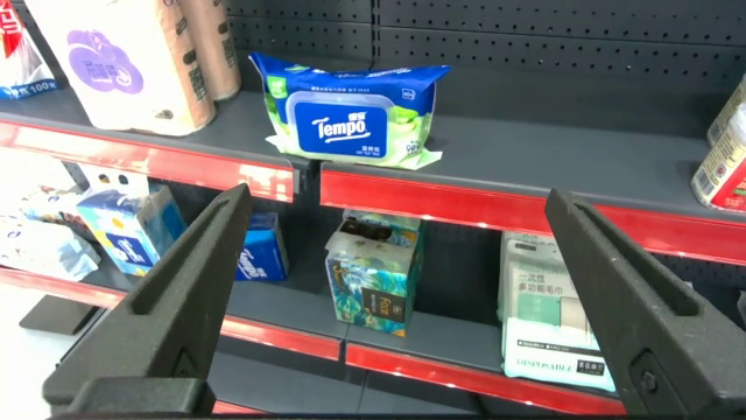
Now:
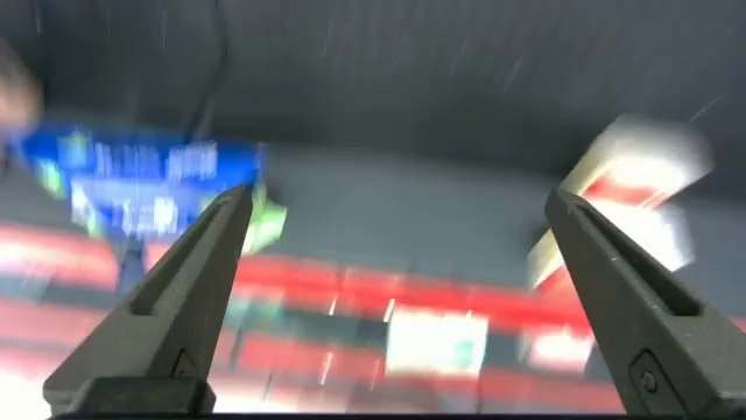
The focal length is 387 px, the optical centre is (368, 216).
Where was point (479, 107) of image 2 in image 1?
[596, 100]
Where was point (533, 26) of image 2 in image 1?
[639, 35]
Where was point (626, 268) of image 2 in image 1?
on the gripper
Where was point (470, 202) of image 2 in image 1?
[609, 156]
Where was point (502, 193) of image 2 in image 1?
[639, 151]
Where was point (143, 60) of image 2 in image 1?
hidden
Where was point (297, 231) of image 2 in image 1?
[452, 168]
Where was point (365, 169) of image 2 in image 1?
[503, 134]
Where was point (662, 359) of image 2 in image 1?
on the gripper
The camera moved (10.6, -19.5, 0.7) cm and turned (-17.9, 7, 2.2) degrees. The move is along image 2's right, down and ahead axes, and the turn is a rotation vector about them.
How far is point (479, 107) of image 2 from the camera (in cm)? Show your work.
Match in image 1: (596, 100)
Lens distortion: small
Without the rotation = (596, 100) rotated by (17.9, -7, -2.2) degrees = (559, -46)
Disparity in y = -46 - 107 = -153 px
Pixels from centre = -46 - 216 = -262 px
Depth = (focal length * move down - pixels from centre * move ahead) / disparity = (387 * (-19.5) - (-262) * 0.7) / (-153) = (-7546.5 - (-183.4)) / (-153) = -7363.1 / (-153) = 48.1 cm
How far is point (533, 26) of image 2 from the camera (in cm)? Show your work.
Match in image 1: (639, 35)
Lens distortion: small
Without the rotation = (639, 35) rotated by (17.9, -7, -2.2) degrees = (614, -131)
Disparity in y = -131 - 26 = -157 px
Pixels from centre = -131 - 216 = -347 px
Depth = (focal length * move down - pixels from centre * move ahead) / disparity = (387 * (-19.5) - (-347) * 0.7) / (-157) = (-7546.5 - (-242.9)) / (-157) = -7303.6 / (-157) = 46.5 cm
